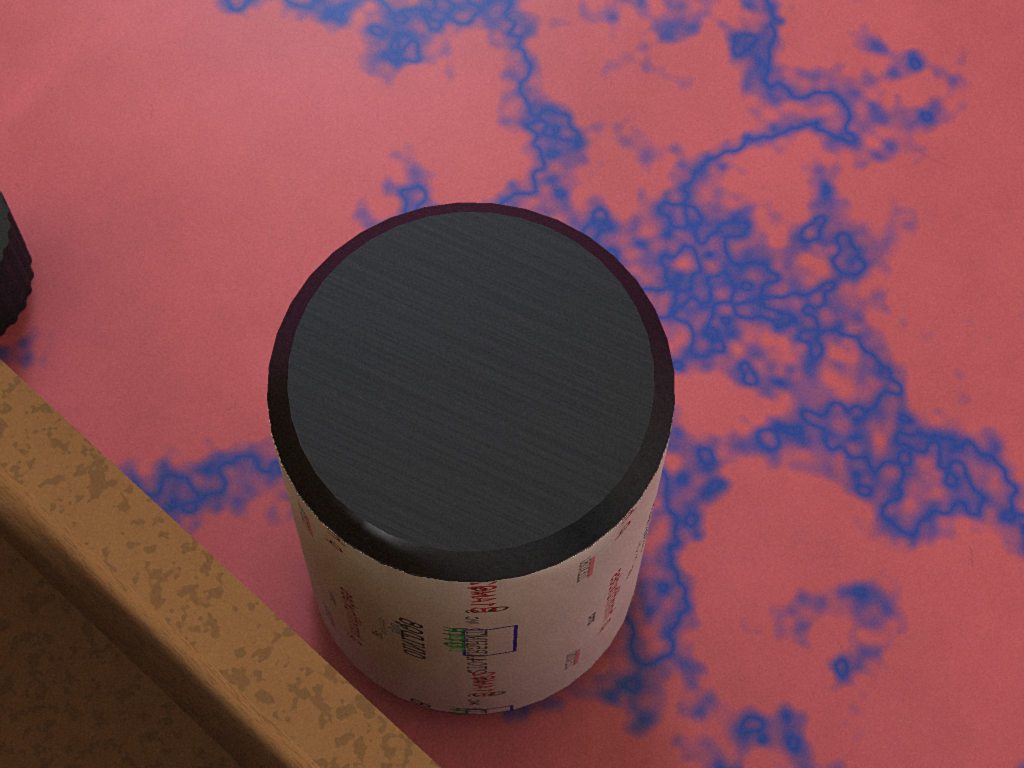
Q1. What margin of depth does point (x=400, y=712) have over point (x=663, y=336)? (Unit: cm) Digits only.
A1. 8.2

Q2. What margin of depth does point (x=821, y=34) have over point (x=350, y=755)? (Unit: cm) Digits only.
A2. 19.1

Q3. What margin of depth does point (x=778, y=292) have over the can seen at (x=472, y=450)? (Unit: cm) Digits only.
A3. 13.3

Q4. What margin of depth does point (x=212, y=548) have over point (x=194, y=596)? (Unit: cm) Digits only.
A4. 12.8

